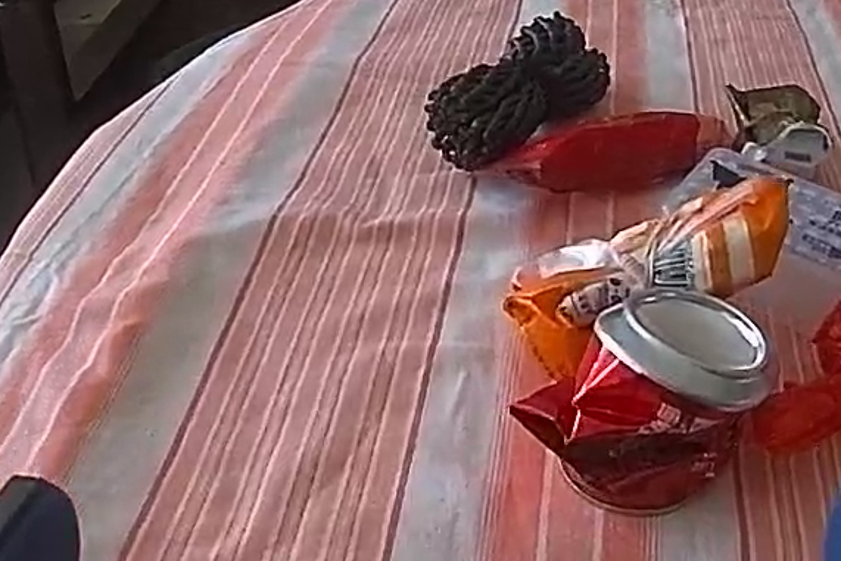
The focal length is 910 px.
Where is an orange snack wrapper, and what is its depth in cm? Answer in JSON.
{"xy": [722, 242], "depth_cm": 30.3}
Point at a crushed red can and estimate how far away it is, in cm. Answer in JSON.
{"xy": [648, 421], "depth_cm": 25.8}
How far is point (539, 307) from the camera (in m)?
0.325
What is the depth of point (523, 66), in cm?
44.4
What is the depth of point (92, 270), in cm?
37.4
